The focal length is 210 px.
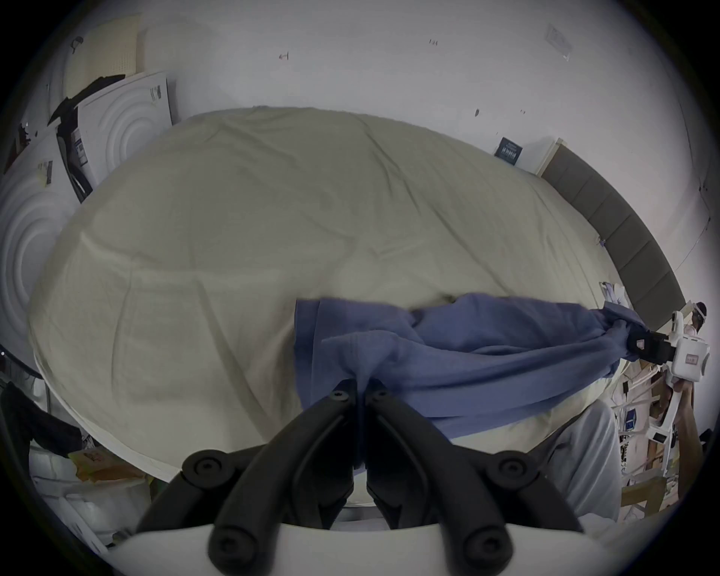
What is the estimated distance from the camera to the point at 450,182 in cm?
40.9

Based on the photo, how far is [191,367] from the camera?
134mm

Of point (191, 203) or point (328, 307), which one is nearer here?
point (328, 307)

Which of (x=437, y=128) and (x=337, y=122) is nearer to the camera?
(x=337, y=122)

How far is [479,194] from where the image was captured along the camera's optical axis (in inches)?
16.26

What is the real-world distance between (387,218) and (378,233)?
0.04 metres

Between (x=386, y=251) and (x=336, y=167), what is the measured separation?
0.21 meters

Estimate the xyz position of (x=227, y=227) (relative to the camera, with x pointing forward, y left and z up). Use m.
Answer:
(0.224, 0.164, 0.076)

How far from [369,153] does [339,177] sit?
147 mm

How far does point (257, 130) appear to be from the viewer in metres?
0.42

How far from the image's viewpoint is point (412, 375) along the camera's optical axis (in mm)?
127

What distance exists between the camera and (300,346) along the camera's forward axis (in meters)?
0.16

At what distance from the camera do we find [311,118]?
0.54m

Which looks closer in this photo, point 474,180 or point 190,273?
point 190,273

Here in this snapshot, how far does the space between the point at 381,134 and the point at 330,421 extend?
27.31 inches

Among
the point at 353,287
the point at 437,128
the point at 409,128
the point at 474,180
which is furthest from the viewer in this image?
the point at 437,128

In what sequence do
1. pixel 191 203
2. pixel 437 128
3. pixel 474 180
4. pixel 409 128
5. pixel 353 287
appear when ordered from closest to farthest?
pixel 353 287
pixel 191 203
pixel 474 180
pixel 409 128
pixel 437 128

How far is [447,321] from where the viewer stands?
0.628 feet

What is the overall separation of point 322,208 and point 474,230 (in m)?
0.25

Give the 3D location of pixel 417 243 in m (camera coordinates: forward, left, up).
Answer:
(0.265, -0.074, 0.058)

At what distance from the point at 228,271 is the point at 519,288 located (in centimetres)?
38.3

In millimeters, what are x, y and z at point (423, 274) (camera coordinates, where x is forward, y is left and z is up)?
(237, -73, 16)

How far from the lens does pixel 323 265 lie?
0.22 metres
